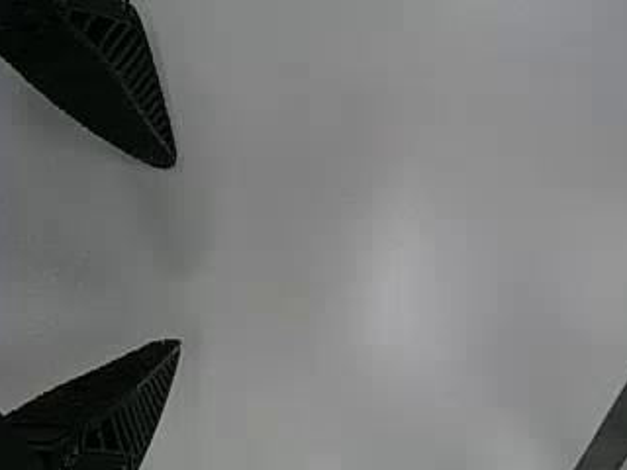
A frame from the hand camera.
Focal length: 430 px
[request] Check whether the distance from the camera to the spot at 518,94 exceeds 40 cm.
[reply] no
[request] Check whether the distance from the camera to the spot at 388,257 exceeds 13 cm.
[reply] yes
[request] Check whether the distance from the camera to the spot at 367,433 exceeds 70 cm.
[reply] no
